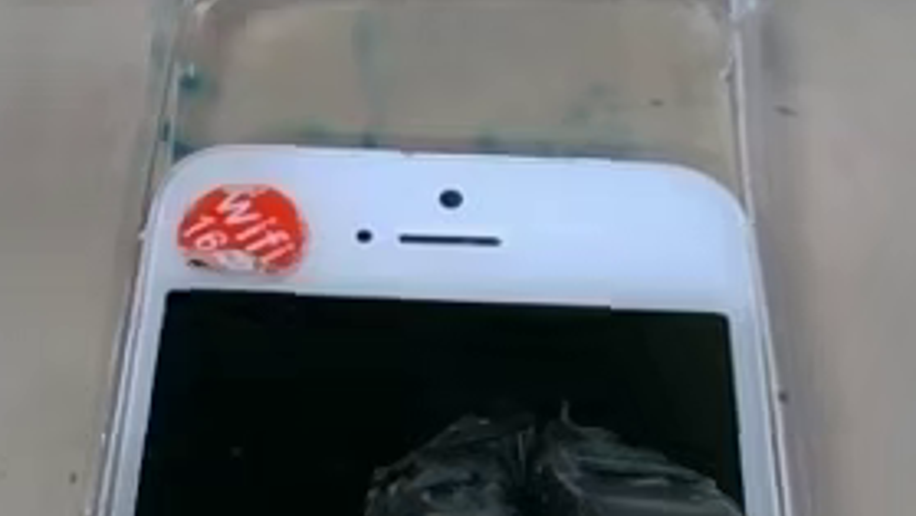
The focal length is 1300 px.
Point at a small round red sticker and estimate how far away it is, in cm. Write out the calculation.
Pixel: (238, 228)
Edge pixels: (178, 230), (306, 230)
Size in the image = 306 − 178 = 128 px
Actual size ≈ 1.2 cm
Depth = focal length × actual size / size in the image = 1300 × 1.2 / 128 = 12.2 cm
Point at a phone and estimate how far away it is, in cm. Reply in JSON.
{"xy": [244, 497], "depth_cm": 10.9}
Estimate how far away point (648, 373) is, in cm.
11.4
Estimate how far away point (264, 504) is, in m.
0.109
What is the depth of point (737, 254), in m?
0.118
